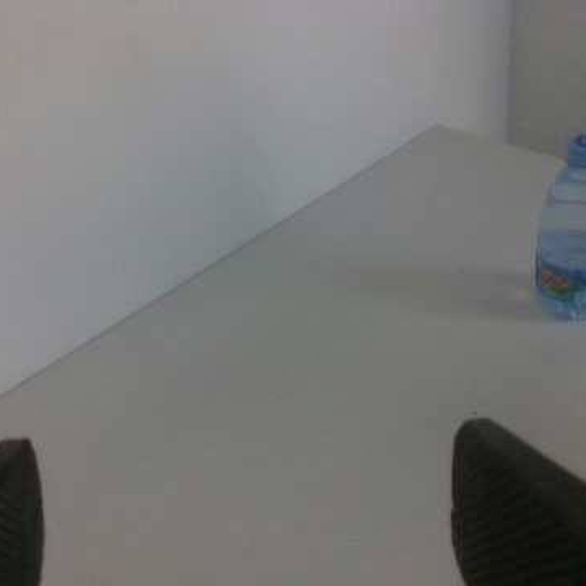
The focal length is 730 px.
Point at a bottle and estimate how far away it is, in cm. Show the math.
Location: (578, 231)
Edge pixels: (573, 318), (585, 133)
Size in the image = sqrt((585 - 573)^2 + (318 - 133)^2) = 185 px
True size: about 15.9 cm
Distance from the camera = focal length * true size / size in the image = 730 * 15.9 / 185 = 62.7 cm
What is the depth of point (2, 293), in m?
0.677
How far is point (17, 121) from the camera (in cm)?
61.3
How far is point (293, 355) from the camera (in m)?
0.685
